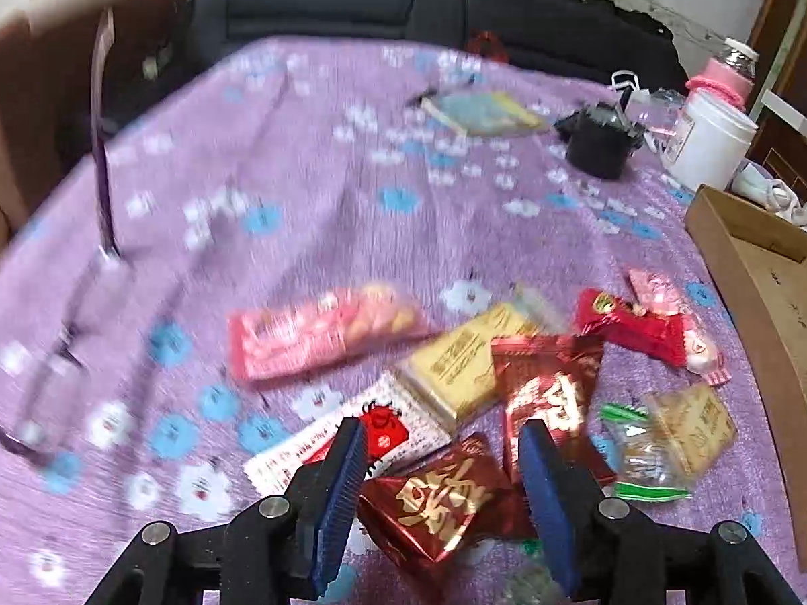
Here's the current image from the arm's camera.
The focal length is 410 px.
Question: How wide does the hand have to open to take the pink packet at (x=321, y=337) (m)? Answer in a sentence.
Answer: The real-world width of the pink packet at (x=321, y=337) is close to 0.032 meters.

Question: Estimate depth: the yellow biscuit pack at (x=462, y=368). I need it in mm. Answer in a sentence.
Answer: Along the camera's viewing axis, the yellow biscuit pack at (x=462, y=368) is 178 millimeters out.

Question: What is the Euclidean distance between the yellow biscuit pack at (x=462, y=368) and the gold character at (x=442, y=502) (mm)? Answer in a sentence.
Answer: Measured in 3D, the distance from the yellow biscuit pack at (x=462, y=368) to the gold character at (x=442, y=502) is 67 millimeters.

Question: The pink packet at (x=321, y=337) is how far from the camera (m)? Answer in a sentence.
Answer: In this image, the depth of the pink packet at (x=321, y=337) is roughly 0.170 meters.

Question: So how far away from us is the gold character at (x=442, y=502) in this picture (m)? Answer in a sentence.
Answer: Measured from the camera, the gold character at (x=442, y=502) is 0.123 meters away.

